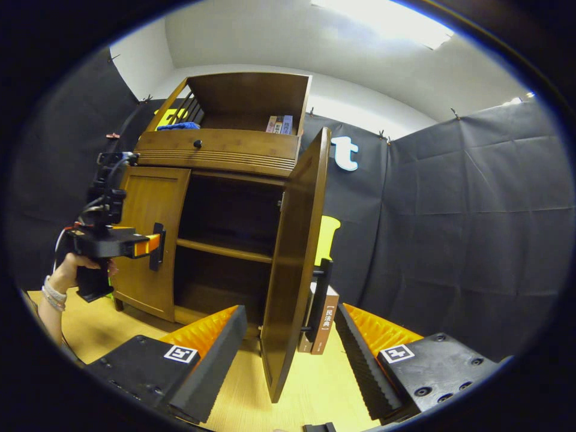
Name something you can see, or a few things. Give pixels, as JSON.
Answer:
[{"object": "book", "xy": [323, 327]}, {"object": "floor", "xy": [260, 408]}]

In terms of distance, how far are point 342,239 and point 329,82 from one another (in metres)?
1.922

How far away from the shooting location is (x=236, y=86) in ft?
2.316

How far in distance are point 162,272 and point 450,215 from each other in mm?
1145

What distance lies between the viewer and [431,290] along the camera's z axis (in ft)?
2.088

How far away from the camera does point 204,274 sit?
32.82 inches

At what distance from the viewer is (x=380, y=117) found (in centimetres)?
158.6

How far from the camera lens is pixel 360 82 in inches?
66.93

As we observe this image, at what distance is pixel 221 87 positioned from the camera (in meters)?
0.711

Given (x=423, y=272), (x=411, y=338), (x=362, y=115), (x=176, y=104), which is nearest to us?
(x=411, y=338)

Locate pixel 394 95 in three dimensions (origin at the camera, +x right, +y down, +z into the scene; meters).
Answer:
(1.385, -1.812, 1.760)

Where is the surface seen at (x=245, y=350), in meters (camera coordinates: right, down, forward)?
(-0.147, 0.514, 0.491)

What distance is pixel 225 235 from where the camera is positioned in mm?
840

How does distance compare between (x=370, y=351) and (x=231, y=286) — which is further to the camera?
(x=231, y=286)

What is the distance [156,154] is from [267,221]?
1.893 ft

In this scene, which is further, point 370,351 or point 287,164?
point 287,164

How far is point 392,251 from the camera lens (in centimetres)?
95.8

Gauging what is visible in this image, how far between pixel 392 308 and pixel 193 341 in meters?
1.075
